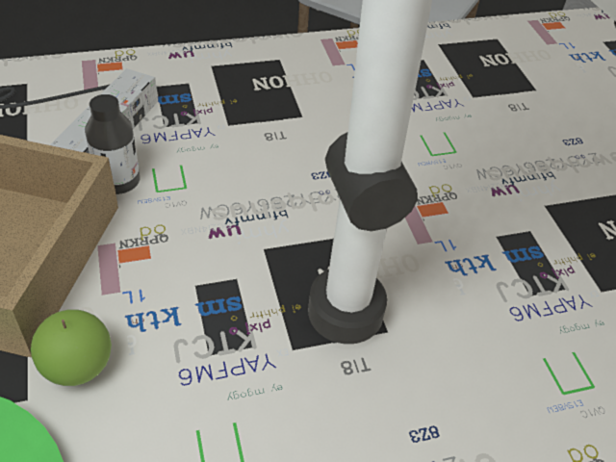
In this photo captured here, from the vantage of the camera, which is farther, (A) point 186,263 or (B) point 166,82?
(B) point 166,82

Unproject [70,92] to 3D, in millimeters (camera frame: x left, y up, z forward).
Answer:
(305, 177, 904)

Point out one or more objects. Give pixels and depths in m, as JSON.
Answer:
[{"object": "bottle", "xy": [113, 141], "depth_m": 0.741}]

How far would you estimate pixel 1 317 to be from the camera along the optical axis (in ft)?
1.991

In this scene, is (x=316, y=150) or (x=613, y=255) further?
(x=316, y=150)

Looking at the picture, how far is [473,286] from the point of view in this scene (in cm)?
74.2

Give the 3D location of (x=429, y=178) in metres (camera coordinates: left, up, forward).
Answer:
(-0.147, 0.063, 0.849)

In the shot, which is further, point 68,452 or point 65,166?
point 65,166

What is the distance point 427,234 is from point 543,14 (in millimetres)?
540

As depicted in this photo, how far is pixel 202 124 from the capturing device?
88.7 cm

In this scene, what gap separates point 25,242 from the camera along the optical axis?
737mm

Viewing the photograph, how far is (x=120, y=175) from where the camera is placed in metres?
0.777

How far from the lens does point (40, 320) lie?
0.652 m

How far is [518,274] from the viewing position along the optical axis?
757 millimetres

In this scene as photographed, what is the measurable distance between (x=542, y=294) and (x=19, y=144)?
568 mm

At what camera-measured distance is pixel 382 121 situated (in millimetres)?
495

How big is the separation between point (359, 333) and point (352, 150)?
0.211 metres

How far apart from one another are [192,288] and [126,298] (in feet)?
0.217
